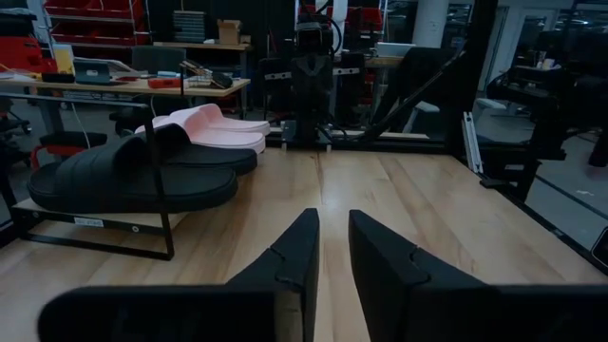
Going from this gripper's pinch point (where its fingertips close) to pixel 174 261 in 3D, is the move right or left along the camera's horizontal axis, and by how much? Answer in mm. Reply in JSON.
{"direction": "left", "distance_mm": 163}

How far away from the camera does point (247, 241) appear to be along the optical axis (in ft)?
1.31

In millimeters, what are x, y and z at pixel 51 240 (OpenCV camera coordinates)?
(-316, 83, 378)

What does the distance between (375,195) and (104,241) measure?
0.41 meters

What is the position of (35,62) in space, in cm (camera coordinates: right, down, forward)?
(-202.8, -83.7, 228.2)

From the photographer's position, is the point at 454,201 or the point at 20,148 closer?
the point at 454,201

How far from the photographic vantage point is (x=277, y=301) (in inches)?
1.38

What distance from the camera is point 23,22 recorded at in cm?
249.8

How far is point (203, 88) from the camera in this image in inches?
78.87

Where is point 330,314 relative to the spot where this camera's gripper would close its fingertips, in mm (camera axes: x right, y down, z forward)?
(13, 117, 186)

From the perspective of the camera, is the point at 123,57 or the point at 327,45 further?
the point at 123,57

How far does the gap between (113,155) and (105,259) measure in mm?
122

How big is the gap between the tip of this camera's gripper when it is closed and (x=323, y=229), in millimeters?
328

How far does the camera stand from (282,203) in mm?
495

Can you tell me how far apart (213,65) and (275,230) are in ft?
15.70

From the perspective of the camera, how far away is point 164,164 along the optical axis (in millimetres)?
436

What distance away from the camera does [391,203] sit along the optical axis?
51.1 cm

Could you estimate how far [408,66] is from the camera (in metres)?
2.20

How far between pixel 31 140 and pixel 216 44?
268.3 cm

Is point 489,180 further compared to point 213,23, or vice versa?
point 213,23

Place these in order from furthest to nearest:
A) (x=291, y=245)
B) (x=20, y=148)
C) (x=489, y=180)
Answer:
(x=20, y=148) > (x=489, y=180) > (x=291, y=245)

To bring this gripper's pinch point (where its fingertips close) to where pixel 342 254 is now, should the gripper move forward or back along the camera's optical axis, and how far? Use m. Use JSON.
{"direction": "forward", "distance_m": 0.274}

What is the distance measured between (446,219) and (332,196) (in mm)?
183

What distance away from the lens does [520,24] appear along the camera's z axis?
14.293 ft

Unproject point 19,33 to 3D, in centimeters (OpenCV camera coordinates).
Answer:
(-234.0, -114.4, 249.2)

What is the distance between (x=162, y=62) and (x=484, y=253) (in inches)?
110.14

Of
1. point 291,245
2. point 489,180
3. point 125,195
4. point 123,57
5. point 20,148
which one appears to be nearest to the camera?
point 291,245
